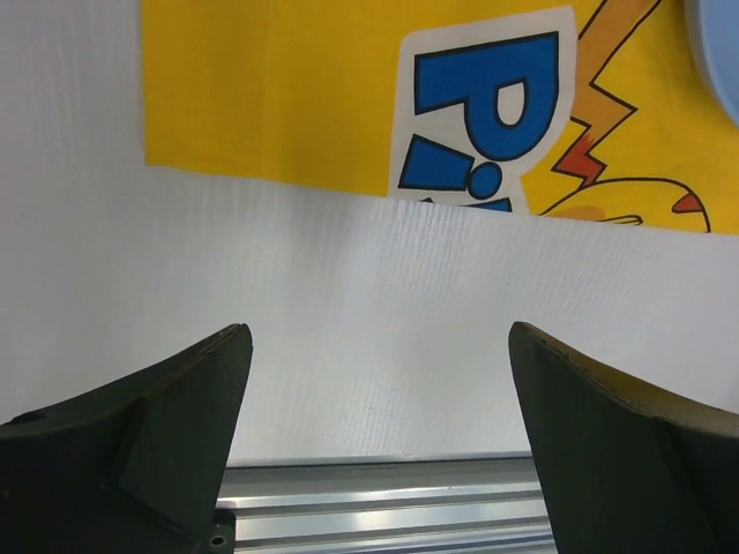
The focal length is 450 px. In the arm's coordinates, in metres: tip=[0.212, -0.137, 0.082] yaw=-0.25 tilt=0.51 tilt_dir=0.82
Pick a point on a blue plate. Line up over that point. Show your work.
Blue plate: at (711, 20)
Spot straight below the gripper: (340, 257)
Gap right in the picture ~ 0.161 m
Gap up in the picture ~ 0.097 m
Picture right, in the arm's axes = (cos(yaw), sin(yaw)) = (cos(-0.25), sin(-0.25)) = (0.969, -0.247)
Picture up, in the arm's axes = (-sin(yaw), cos(yaw)) = (0.247, 0.969)
Move = gap right * picture right + gap up * picture up = 0.161 * (0.969, -0.247) + 0.097 * (0.247, 0.969) = (0.180, 0.054) m
Goal = tip + move = (0.212, -0.137) + (0.180, 0.054) = (0.392, -0.083) m
Distance to move = sqrt(0.180**2 + 0.054**2) = 0.188 m
Lined up to begin with (within 0.02 m)? 0.188 >= 0.02, so no
